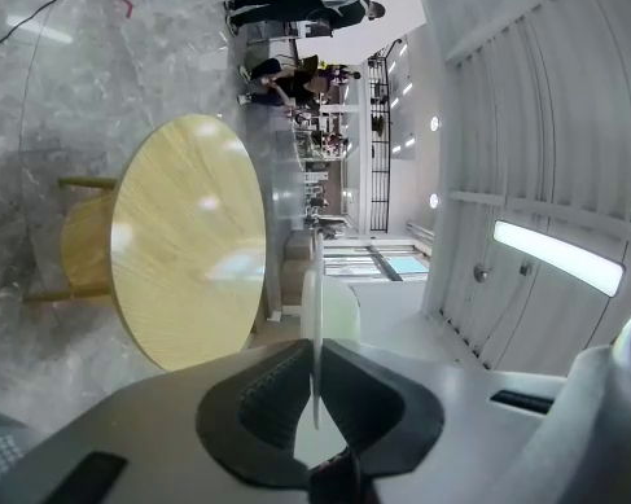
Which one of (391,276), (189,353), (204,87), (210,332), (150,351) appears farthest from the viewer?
(391,276)

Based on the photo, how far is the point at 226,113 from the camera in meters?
1.572

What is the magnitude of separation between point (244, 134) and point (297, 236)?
2.045 meters

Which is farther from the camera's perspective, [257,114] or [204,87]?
[257,114]

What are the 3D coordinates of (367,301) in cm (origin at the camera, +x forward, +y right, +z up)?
(337.5, 91.8, -87.9)

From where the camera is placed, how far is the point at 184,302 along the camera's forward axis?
0.289m

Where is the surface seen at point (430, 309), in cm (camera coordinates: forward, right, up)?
(276.6, 180.1, -90.3)

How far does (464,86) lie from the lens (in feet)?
5.477

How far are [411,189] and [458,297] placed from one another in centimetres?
564.5

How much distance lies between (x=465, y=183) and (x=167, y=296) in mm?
3003

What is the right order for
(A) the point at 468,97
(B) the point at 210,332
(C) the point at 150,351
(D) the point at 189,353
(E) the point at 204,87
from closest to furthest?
1. (C) the point at 150,351
2. (D) the point at 189,353
3. (B) the point at 210,332
4. (E) the point at 204,87
5. (A) the point at 468,97

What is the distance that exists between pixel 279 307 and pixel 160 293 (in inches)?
110.65

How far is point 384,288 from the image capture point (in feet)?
12.268

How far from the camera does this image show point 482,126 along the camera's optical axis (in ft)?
5.243

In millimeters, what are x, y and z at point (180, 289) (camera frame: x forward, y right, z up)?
(282, -220, -63)

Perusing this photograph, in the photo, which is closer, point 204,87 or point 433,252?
point 204,87

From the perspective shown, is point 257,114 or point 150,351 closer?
point 150,351

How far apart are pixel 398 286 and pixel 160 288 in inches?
159.11

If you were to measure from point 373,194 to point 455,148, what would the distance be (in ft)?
16.621

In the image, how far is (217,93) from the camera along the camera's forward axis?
135.9cm

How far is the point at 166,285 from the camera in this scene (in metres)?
0.249

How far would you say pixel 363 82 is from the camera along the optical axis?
5.580 metres

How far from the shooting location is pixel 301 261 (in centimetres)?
325.9
